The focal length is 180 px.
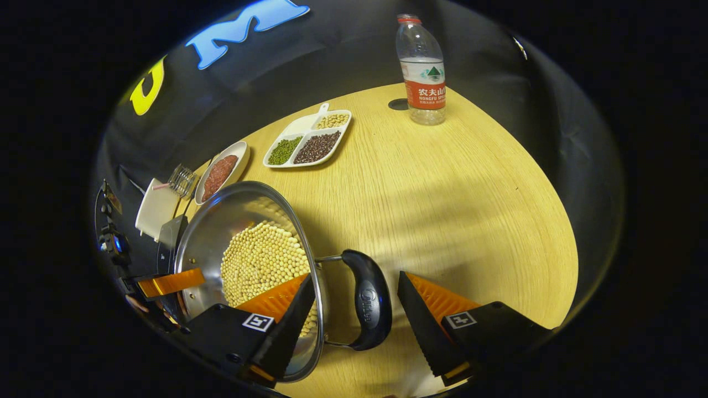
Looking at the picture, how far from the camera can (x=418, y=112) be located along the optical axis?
0.226m

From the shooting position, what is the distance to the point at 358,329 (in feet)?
0.418

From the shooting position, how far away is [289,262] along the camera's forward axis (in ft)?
0.604

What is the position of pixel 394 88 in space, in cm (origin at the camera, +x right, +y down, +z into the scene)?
(10.0, -32.8, 35.3)

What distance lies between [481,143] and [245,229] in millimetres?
372

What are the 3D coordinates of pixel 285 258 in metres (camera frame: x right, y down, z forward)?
(-0.082, 0.074, 0.188)

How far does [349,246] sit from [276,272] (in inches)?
3.87

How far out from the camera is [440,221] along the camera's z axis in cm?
16.3

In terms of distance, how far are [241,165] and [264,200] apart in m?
0.220

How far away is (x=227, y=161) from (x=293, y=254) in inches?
14.84

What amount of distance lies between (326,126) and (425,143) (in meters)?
0.182

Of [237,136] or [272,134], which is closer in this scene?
[272,134]

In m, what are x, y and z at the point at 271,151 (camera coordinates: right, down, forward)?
(-0.169, -0.119, 0.319)

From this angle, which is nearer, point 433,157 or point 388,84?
point 433,157

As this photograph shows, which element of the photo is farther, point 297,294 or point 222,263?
point 222,263

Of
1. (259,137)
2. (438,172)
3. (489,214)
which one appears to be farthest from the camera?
(259,137)

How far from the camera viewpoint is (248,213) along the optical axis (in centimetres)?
21.4

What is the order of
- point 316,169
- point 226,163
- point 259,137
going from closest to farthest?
point 316,169
point 226,163
point 259,137

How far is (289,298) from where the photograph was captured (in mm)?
99

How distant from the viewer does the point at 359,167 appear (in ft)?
0.770

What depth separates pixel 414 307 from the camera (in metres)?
0.096

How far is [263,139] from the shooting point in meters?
0.406

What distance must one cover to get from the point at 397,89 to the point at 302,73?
25.5 cm
